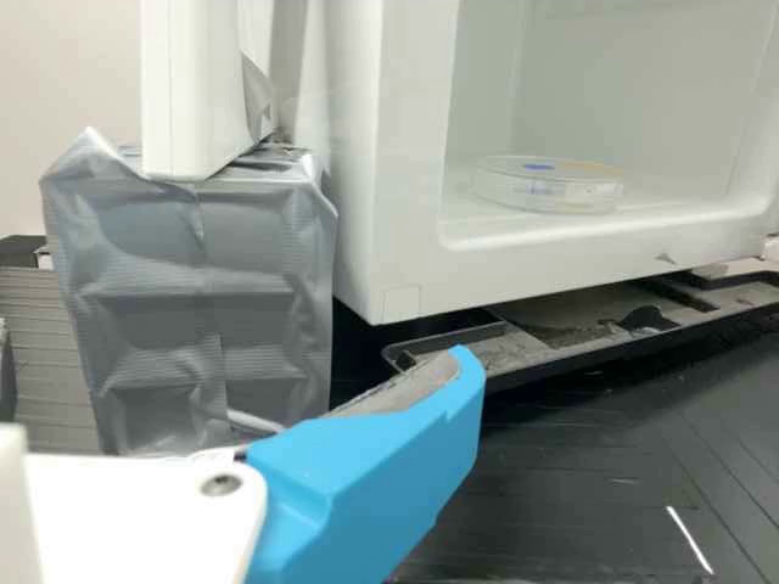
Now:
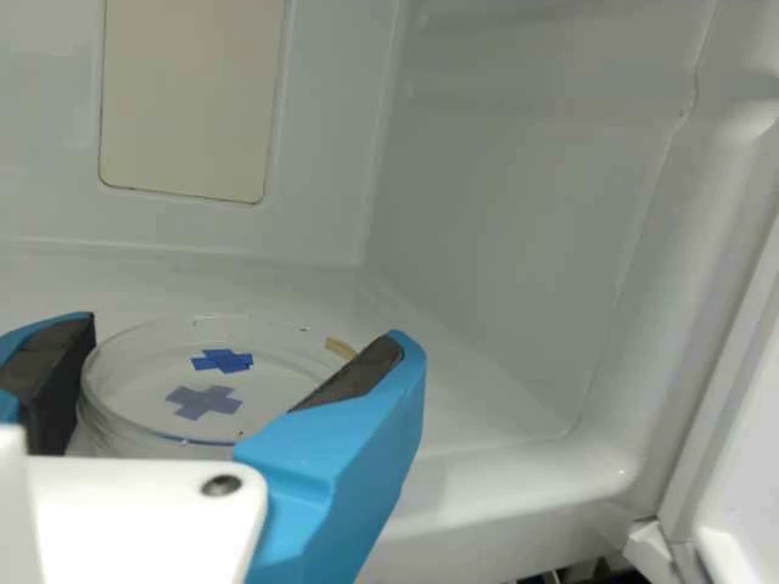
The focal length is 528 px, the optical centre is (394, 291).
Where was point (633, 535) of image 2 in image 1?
[767, 244]
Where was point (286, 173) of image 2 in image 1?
[459, 83]
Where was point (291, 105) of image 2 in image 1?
[462, 30]
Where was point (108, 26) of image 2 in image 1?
out of view
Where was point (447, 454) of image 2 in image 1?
[666, 205]
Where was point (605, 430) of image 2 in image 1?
[747, 185]
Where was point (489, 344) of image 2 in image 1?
[648, 166]
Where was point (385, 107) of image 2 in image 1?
[523, 23]
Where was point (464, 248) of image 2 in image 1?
[617, 109]
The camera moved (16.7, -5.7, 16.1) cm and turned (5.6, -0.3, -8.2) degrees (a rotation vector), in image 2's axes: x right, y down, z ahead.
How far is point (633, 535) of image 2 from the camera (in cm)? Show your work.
Same point in image 1: (767, 244)
Lens distortion: small
Without the rotation = (767, 244) rotated by (-5.6, 0.3, 8.2) degrees = (771, 350)
Shift in y = 350 - 535 = -185 px
Pixels from centre = 350 - 291 = 59 px
Depth = (focal length * move down - pixels from centre * move ahead) / shift = (528 * (-5.7) - 59 * 16.1) / (-185) = (-3009.6 - 949.9) / (-185) = -3959.5 / (-185) = 21.4 cm
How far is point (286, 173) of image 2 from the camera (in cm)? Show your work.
Same point in image 1: (459, 83)
Lens distortion: small
Without the rotation = (459, 83) rotated by (-5.6, 0.3, 8.2) degrees = (484, 151)
Shift in x = 484 - 286 = 198 px
Pixels from centre = 484 - 394 = 90 px
Depth = (focal length * move right - pixels from centre * move ahead) / shift = (528 * 16.7 - 90 * 16.1) / 198 = (8817.6 - 1449) / 198 = 7368.6 / 198 = 37.2 cm
